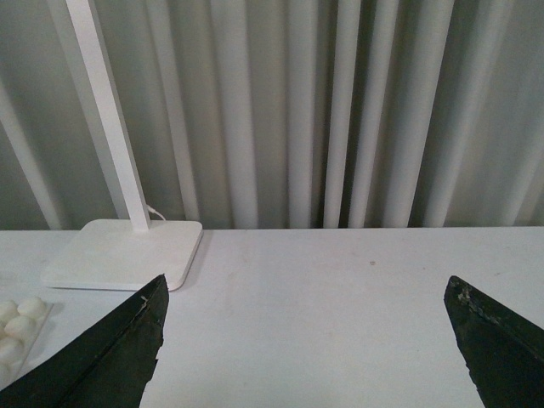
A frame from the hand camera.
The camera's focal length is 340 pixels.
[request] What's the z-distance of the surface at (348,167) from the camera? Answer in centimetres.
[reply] The depth is 58.3 centimetres.
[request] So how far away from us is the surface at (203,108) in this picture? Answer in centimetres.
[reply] 55.5 centimetres, roughly.
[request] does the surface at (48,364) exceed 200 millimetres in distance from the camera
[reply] nope
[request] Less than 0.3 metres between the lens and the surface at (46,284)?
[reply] nope
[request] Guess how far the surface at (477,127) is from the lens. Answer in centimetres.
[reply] Maybe 54.5 centimetres.
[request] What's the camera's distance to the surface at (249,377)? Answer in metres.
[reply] 0.355 metres, roughly.
